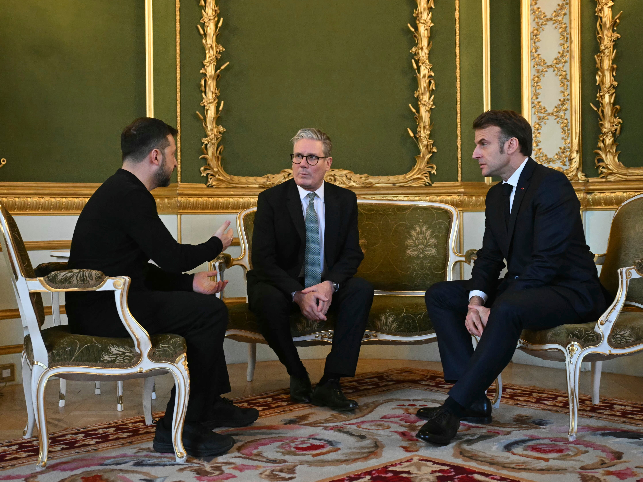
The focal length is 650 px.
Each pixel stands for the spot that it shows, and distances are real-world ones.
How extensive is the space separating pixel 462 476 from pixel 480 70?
2.99m

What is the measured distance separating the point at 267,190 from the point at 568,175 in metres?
2.01

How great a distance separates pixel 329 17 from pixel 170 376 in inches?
101

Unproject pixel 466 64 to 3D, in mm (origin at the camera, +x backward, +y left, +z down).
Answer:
(-4369, -971, -1180)

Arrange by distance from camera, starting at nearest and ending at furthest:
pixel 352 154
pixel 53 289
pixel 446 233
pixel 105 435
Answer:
pixel 53 289
pixel 105 435
pixel 446 233
pixel 352 154

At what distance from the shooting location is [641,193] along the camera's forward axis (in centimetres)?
381

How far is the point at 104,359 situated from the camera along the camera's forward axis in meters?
2.23

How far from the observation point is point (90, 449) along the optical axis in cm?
246

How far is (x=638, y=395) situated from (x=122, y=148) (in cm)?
278

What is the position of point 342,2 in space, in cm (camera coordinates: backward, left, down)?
(-442, -14, -162)

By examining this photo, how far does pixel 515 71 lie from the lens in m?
4.36

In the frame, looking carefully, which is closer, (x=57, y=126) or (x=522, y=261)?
(x=522, y=261)

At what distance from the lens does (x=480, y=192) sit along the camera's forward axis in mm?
4381

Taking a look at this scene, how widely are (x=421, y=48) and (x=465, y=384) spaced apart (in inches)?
104

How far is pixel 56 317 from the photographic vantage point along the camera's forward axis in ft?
11.0

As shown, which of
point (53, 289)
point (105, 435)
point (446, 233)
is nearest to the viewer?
point (53, 289)

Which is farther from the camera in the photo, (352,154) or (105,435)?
(352,154)

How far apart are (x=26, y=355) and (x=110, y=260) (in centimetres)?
48

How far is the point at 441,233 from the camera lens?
12.4ft

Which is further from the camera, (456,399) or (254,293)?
(254,293)

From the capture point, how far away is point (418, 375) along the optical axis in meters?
3.81

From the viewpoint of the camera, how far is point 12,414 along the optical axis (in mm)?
3070

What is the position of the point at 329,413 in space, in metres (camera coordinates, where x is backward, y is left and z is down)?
(-2.95, -0.03, 0.78)
